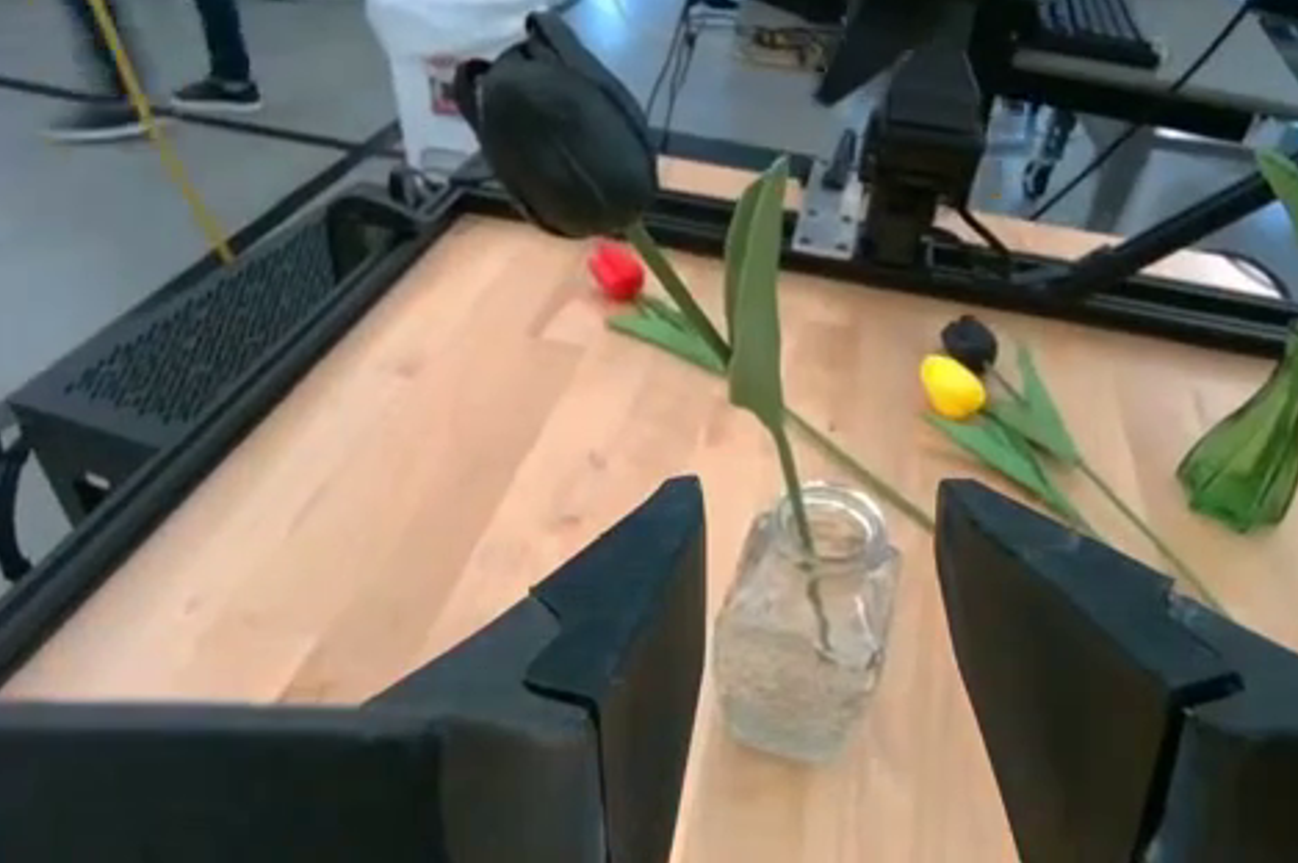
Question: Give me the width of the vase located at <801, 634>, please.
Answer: Roughly 6.4 centimetres.

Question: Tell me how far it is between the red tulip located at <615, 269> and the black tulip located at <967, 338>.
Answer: roughly 26.5 centimetres

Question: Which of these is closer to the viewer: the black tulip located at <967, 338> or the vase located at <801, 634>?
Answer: Pretty sure it's the vase.

